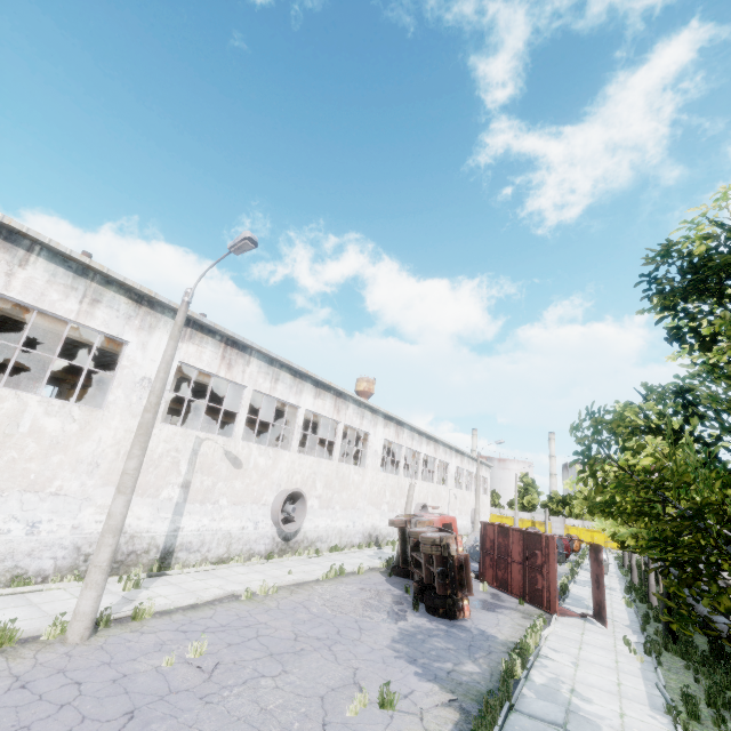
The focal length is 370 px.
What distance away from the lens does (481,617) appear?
45.9ft

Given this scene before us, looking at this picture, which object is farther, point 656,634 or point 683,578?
point 656,634

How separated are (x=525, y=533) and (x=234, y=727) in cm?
1565

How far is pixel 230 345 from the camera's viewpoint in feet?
57.2

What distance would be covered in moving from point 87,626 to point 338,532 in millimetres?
16904

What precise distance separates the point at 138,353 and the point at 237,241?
274 inches

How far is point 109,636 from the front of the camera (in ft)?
28.0

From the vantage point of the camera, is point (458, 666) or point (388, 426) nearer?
point (458, 666)

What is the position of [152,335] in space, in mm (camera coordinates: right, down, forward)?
(-8378, -1190, 14375)

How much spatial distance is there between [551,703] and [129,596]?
11689mm

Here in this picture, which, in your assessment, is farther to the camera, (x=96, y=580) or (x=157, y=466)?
(x=157, y=466)

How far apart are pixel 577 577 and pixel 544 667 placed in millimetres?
20551

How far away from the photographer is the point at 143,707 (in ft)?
20.7

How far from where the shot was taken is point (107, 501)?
1276cm

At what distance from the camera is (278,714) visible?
662cm

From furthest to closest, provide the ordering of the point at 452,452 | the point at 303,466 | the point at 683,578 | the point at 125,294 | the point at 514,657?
1. the point at 452,452
2. the point at 303,466
3. the point at 125,294
4. the point at 514,657
5. the point at 683,578

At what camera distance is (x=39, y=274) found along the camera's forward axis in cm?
1152

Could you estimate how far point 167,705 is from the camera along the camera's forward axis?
645 cm

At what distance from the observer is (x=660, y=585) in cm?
1711

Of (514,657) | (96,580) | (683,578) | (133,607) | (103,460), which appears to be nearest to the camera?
(683,578)

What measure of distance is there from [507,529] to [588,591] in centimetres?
834

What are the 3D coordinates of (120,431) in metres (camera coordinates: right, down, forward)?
(-8.86, 2.38, 13.22)

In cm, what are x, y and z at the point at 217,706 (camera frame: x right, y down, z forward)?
(-267, 616, 661)
